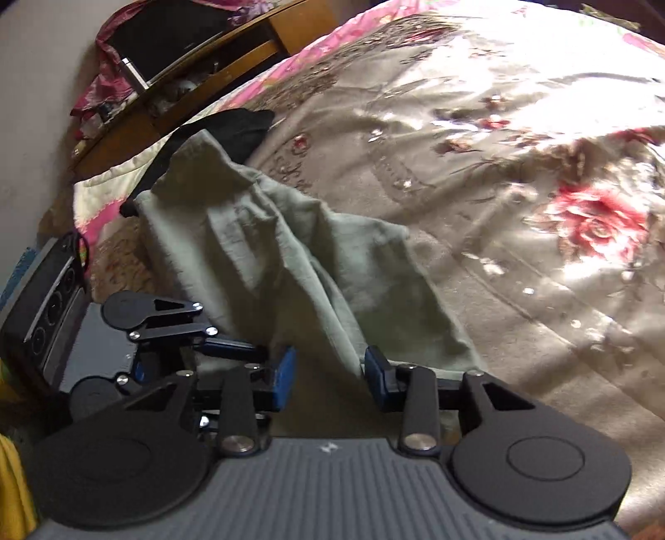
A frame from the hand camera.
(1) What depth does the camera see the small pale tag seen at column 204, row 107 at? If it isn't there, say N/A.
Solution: N/A
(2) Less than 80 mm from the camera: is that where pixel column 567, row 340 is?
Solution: No.
